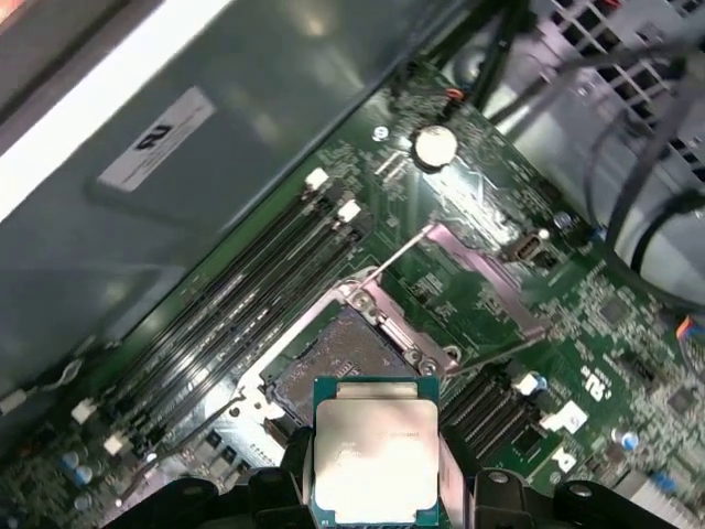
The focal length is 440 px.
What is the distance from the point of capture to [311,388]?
0.692ft

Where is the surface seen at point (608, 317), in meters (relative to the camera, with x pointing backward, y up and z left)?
(-0.221, -0.024, -0.131)

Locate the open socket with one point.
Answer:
[336, 369]

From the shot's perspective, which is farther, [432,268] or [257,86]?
[432,268]

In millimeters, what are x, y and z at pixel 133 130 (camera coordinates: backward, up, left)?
(-91, 29, 46)

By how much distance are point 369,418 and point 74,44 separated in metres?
0.13

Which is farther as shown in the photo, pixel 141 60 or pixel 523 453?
pixel 523 453

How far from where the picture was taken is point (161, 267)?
179mm

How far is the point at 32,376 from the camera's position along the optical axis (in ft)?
0.54

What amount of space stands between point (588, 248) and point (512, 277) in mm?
43

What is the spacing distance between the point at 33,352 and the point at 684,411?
0.29 m

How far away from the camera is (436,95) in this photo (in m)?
0.22

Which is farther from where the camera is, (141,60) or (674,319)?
(674,319)

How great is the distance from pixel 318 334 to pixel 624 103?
20.0cm

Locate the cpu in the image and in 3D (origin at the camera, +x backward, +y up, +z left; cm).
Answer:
[375,457], at (-15.0, -6.5, -0.8)

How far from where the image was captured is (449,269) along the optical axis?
21.7 cm

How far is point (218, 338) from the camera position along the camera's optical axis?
209 millimetres

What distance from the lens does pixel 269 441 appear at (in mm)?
213

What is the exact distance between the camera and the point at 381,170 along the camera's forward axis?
0.22m
